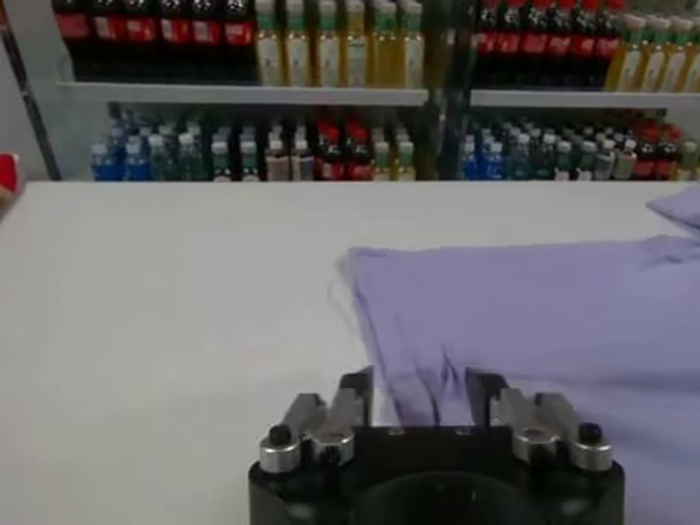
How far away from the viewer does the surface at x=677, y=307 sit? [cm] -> It's 33.0 centimetres away.
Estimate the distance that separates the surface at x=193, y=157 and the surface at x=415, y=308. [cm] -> They're about 108.5 centimetres apart.
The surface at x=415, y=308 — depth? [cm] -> Depth: 32.7 centimetres.
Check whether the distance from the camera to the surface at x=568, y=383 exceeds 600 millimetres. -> no
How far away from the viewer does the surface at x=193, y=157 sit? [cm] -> The surface at x=193, y=157 sits about 126.5 centimetres away.
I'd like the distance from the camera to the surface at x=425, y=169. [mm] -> Roughly 1322 millimetres.
